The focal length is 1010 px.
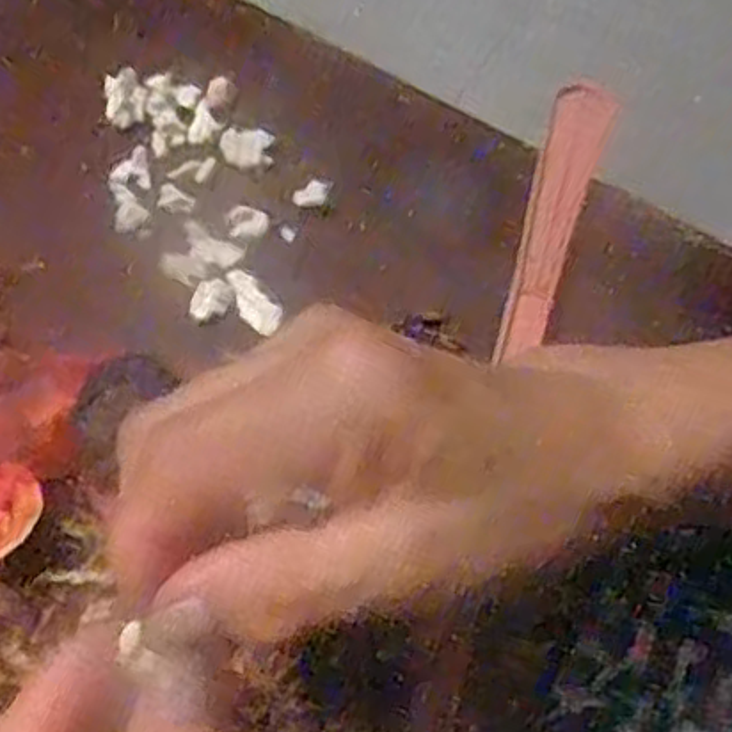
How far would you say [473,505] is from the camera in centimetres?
20.4

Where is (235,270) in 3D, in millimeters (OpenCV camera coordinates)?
(-51, -36, 394)

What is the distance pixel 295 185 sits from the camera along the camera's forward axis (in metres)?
0.42

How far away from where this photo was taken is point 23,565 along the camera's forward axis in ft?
0.97

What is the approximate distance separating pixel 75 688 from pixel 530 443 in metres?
0.11

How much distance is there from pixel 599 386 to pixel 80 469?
17.0cm

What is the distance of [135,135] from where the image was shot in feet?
1.42

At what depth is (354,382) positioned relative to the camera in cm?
19.8

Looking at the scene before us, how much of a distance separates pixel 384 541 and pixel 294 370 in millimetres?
39

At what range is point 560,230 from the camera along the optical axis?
1.333 feet

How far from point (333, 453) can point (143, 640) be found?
0.199 feet

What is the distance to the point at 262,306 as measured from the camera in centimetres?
38.7

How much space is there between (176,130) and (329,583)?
0.28m

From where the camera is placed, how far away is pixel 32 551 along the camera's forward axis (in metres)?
0.30

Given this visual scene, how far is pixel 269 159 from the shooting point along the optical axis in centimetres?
42.1

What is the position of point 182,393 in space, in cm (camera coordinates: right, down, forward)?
(-4.1, 0.6, 22.2)

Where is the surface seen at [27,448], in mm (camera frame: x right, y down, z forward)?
(-111, 27, 326)

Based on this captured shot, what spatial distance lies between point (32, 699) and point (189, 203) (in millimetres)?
247
